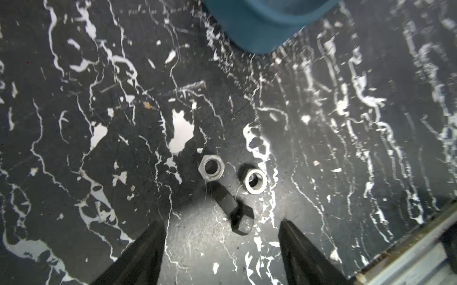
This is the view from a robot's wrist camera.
How far do I shift left or right to line up with the black nut at (243,217) in metres? Roughly is fine.
Answer:
0.02 m to the right
How far past the fingertips, in the pointing direction, is the black nut at (243,217) in metres? Roughly is fine.
Answer:
0.04 m
Measure how far the silver nut at (211,166) is from the gripper's fingertips.
A. 0.15 m
B. 0.07 m
Answer:
B
